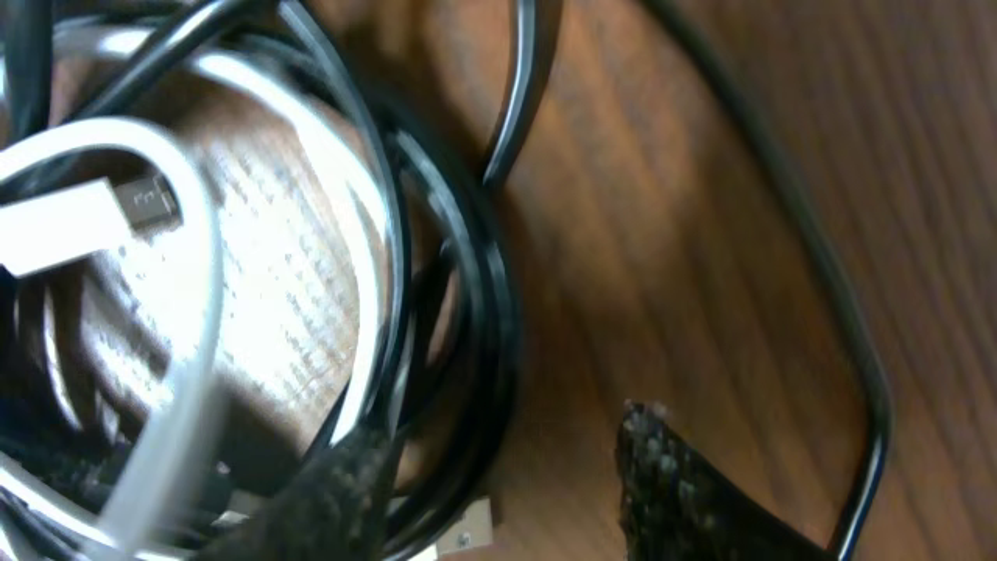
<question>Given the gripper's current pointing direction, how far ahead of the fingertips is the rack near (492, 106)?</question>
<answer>This image doesn't seem to have a rack in it.</answer>
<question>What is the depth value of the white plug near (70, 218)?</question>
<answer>The depth is 8.7 cm.</answer>
